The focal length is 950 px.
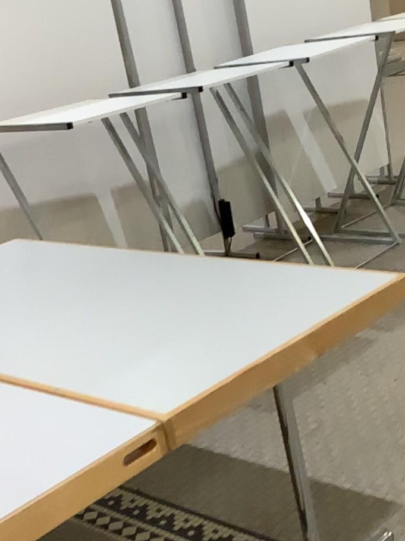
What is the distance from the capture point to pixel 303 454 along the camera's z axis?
9.95 ft

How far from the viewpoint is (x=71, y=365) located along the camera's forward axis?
84.7 inches

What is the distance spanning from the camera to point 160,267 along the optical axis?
8.99 ft

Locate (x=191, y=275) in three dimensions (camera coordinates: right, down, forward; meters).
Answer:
(-0.03, 0.02, 2.59)

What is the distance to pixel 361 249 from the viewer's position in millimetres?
4908

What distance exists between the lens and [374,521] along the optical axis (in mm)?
2611

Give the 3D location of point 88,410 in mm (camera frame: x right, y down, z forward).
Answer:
(-225, 278, 1906)

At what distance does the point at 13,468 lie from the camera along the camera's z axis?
1.74 metres

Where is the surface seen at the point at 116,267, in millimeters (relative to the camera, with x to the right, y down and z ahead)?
(-253, -8, 2836)

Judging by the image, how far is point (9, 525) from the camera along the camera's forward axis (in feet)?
5.18

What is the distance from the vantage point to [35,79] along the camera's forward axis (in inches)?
175

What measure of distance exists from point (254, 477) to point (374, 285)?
1.01 metres

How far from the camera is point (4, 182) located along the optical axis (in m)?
4.23
